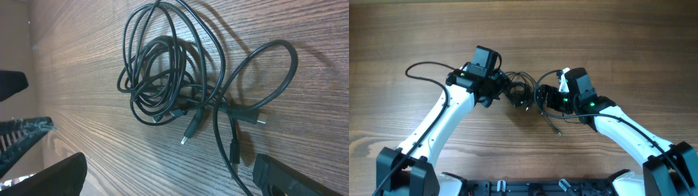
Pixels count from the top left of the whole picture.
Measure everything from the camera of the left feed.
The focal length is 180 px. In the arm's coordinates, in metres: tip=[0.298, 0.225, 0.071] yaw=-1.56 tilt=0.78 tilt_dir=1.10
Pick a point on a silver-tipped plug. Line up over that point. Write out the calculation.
Silver-tipped plug: pixel (186, 138)
Where the gripper would land: (233, 131)
Error right in the picture ≈ -0.051 m
Error up in the picture ≈ -0.017 m
Picture right, in the arm's axes = (cos(yaw), sin(yaw)) = (cos(-1.56), sin(-1.56)) = (0.011, -1.000)
Picture up, in the arm's axes = (-sin(yaw), cos(yaw)) = (1.000, 0.011)
Move = error right × picture right + error up × picture up = -0.051 × (0.011, -1.000) + (-0.017) × (1.000, 0.011) = (-0.018, 0.051) m
Goal = tip + move = (0.298, 0.225) + (-0.018, 0.051) = (0.280, 0.276) m
Length of the move = √((-0.018)² + 0.051²) = 0.054 m
Lined up already (within 0.02 m)? 0.054 ≥ 0.02, so no
